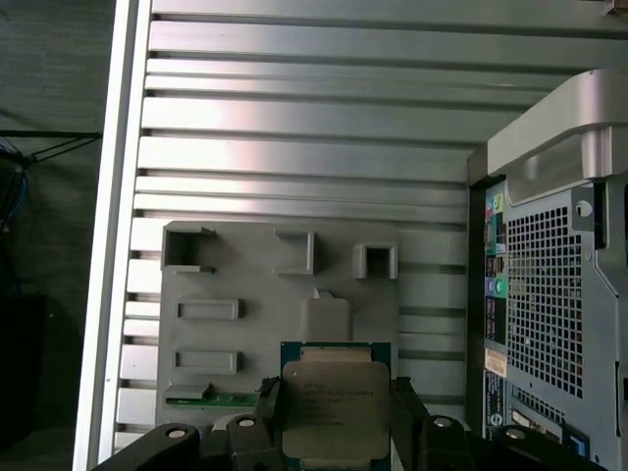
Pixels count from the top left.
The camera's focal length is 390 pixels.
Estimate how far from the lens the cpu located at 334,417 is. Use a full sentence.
The cpu located at 334,417 appears at a camera distance of 5.9 in.
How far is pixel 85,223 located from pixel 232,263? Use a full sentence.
In the real scene, pixel 85,223 and pixel 232,263 are separated by 42.4 in, point to point.
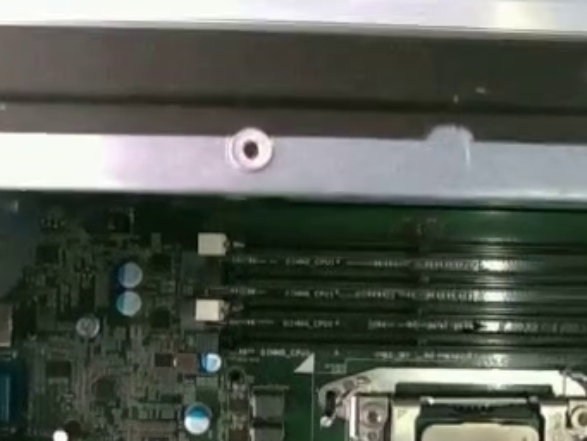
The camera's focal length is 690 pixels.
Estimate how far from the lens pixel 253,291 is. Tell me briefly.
Pixel 253,291 appears at a camera distance of 8.7 in.
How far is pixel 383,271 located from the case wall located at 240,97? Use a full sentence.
In the real scene, pixel 383,271 and the case wall located at 240,97 are separated by 6.2 in, point to point.
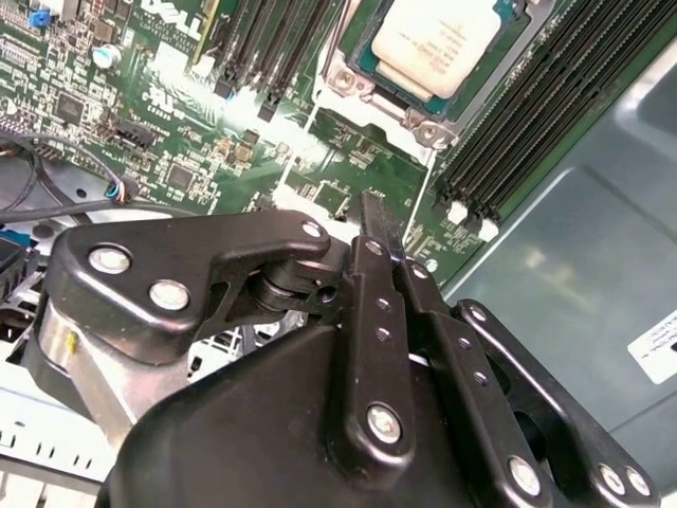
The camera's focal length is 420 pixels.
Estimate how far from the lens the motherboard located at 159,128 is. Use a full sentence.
The motherboard located at 159,128 appears at a camera distance of 8.0 in.
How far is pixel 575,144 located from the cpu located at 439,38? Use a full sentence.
In the real scene, pixel 575,144 and the cpu located at 439,38 are separated by 3.5 in, point to point.
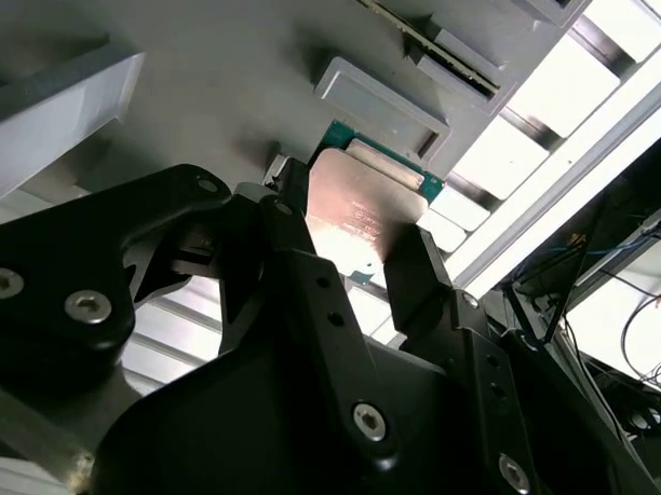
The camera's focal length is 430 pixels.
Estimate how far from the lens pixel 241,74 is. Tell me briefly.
Pixel 241,74 appears at a camera distance of 6.9 in.
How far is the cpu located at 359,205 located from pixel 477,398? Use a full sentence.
In the real scene, the cpu located at 359,205 and pixel 477,398 are separated by 3.1 in, point to point.
